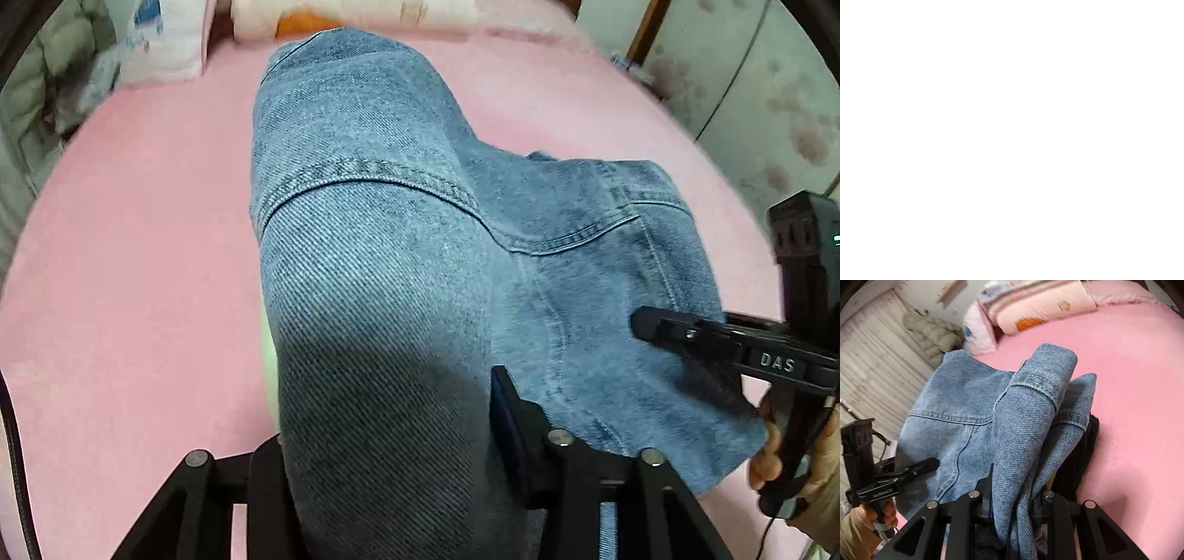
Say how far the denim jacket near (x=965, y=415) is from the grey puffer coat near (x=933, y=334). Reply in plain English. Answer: approx 1443 millimetres
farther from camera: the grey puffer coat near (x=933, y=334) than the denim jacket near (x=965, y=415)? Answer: Yes
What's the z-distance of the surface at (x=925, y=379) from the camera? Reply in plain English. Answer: It's about 1449 millimetres away.
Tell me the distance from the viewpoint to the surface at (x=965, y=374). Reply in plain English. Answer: I'd say 204 millimetres.
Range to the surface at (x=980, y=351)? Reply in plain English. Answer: Roughly 910 millimetres.
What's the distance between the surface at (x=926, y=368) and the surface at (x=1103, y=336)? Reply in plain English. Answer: ~1808 millimetres
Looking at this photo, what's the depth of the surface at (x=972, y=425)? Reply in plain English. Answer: Close to 178 millimetres.
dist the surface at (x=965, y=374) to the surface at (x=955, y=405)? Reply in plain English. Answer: About 54 millimetres.
